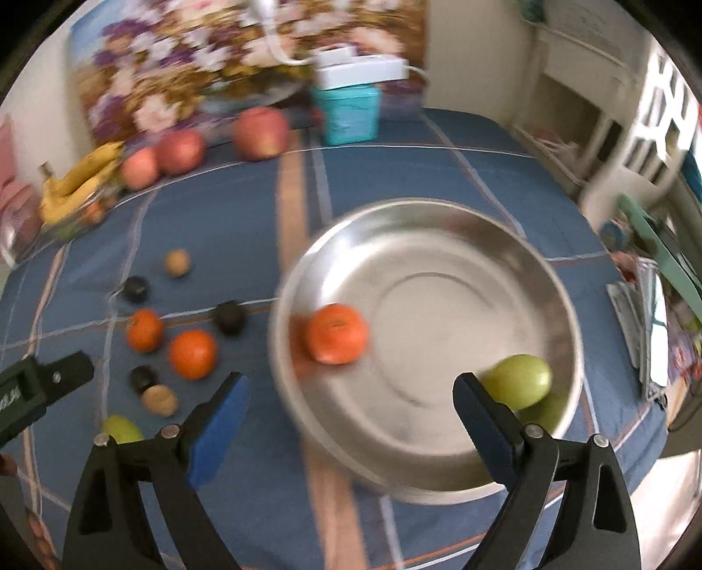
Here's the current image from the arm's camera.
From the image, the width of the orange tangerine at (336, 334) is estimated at 45 mm.
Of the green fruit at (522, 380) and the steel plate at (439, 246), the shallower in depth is the green fruit.
